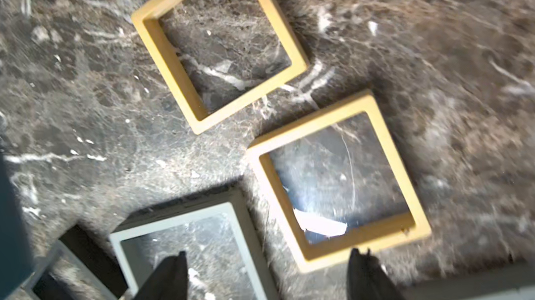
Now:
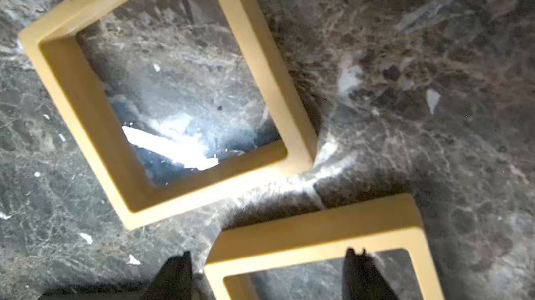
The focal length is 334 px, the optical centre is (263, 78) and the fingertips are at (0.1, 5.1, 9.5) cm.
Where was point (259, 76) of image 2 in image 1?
[274, 23]
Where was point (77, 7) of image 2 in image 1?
[159, 0]
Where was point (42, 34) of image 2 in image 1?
[142, 16]
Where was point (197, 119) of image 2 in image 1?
[235, 62]
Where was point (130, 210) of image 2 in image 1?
[197, 119]
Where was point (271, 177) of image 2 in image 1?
[284, 92]
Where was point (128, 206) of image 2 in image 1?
[196, 117]
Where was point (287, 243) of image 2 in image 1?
[297, 126]
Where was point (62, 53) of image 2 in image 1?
[153, 28]
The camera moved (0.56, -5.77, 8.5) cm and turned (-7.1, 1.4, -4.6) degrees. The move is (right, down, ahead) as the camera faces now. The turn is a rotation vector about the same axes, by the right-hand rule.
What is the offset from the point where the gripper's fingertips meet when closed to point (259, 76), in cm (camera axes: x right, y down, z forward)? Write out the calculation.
Same point in image 1: (274, 23)
Lens distortion: small
Without the rotation = (274, 23) rotated by (7.1, -1.4, 4.6) degrees = (272, -20)
Parallax in y = -20 - 76 = -96 px
Pixels from centre = -20 - 78 = -98 px
Depth = (focal length * move down - pixels from centre * move ahead) / parallax = (334 * (-5.77) - (-98) * 8.5) / (-96) = (-1927.18 - (-833)) / (-96) = -1094.18 / (-96) = 11.4 cm
Right of the camera = (x - centre x) * depth / focal length = (259 - 263) * 11.4 / 334 = -0.1 cm
Down from the camera = (y - centre y) * depth / focal length = (76 - 78) * 11.4 / 334 = -0.1 cm
From the fingertips = (right, down, depth) - fingertips = (-0.1, -0.1, 11.4) - (0.1, 5.1, 9.5) = (-0.2, -5.2, 1.9) cm
Would the fingertips close on that exact spot? no
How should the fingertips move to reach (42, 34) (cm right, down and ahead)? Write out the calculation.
Same point in image 1: (142, 16)
Lens distortion: small
Without the rotation = (142, 16) rotated by (7.1, -1.4, 4.6) degrees = (136, -39)
Parallax in x = 136 - 42 = 94 px
Pixels from centre = 136 - 263 = -127 px
Depth = (focal length * move right - pixels from centre * move ahead) / parallax = (334 * 0.56 - (-127) * 8.5) / 94 = (187.04 - (-1079.5)) / 94 = 1266.54 / 94 = 13.5 cm
Right of the camera = (x - centre x) * depth / focal length = (42 - 263) * 13.5 / 334 = -8.9 cm
Down from the camera = (y - centre y) * depth / focal length = (34 - 78) * 13.5 / 334 = -1.8 cm
From the fingertips = (right, down, depth) - fingertips = (-8.9, -1.8, 13.5) - (0.1, 5.1, 9.5) = (-9.0, -6.9, 4.0) cm
Would the fingertips close on that exact spot? no
